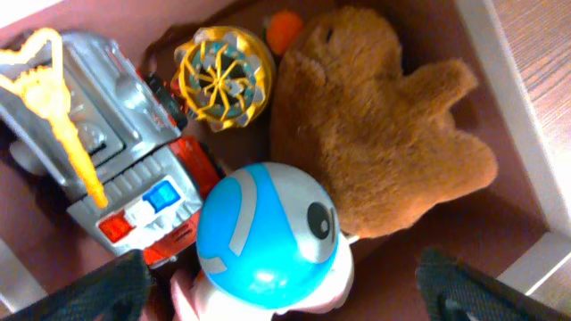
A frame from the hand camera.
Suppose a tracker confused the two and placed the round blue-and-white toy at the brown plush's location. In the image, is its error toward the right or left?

right

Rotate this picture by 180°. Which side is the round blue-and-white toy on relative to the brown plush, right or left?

right

